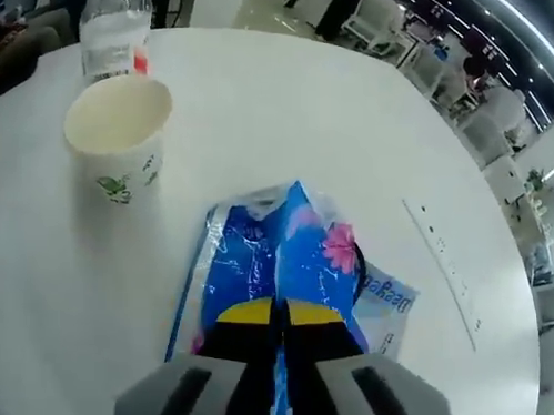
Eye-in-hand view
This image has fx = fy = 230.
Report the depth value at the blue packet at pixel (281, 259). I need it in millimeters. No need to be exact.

124

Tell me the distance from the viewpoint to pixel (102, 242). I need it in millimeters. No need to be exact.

139

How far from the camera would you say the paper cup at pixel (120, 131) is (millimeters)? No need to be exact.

105

